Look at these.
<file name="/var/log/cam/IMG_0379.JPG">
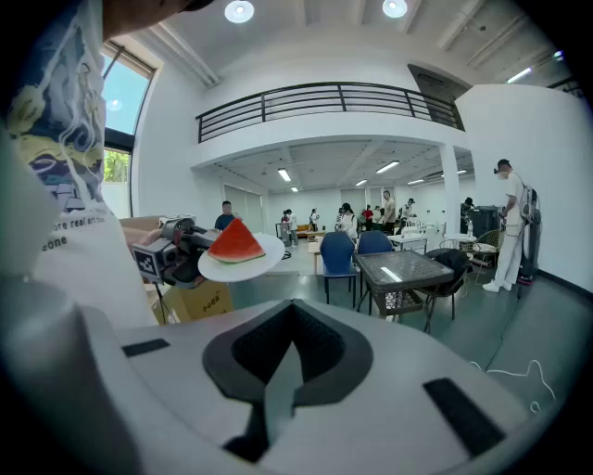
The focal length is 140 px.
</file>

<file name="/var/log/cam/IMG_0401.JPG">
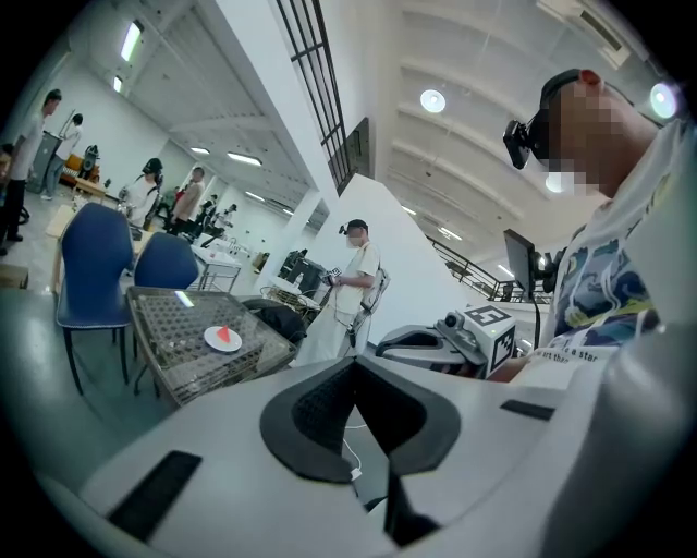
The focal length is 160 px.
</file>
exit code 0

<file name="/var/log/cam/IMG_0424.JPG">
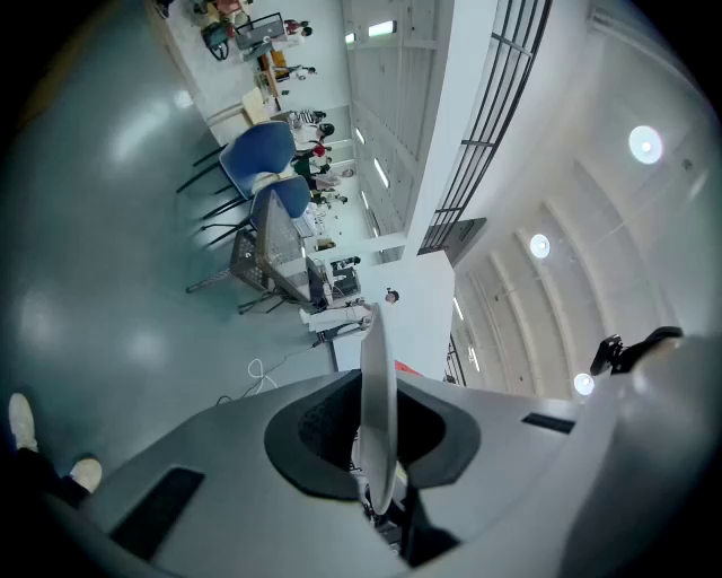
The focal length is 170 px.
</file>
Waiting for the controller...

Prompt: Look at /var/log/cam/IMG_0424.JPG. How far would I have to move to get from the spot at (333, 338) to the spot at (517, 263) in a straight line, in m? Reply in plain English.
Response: Around 5.94 m, point to point.

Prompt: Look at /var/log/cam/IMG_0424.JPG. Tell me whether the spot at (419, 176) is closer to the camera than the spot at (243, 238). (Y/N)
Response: N

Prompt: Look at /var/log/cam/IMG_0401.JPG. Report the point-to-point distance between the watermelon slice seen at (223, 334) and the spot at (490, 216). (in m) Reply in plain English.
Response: Around 7.88 m, point to point.

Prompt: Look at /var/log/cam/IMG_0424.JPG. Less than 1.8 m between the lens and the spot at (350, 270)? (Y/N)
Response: N

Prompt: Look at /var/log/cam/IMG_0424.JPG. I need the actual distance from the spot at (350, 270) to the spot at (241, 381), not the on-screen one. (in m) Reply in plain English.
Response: Somewhere around 2.84 m.

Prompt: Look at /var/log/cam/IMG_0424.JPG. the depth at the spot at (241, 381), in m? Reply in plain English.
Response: 1.07 m.

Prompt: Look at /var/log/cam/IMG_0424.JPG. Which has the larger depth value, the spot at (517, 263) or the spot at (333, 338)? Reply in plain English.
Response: The farther one is the spot at (517, 263).

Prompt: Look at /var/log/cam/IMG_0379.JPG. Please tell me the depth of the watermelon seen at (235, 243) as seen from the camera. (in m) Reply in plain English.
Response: Looks like 0.22 m.

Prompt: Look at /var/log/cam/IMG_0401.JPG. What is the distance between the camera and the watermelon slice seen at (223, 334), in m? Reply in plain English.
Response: Its depth is about 0.55 m.

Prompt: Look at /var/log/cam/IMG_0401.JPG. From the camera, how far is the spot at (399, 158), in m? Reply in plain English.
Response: Somewhere near 5.18 m.

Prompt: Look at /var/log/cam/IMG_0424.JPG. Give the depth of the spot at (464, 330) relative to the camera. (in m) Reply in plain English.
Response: Approximately 7.42 m.

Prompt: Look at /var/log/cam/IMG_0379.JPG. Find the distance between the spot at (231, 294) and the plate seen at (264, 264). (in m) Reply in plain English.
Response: roughly 2.24 m

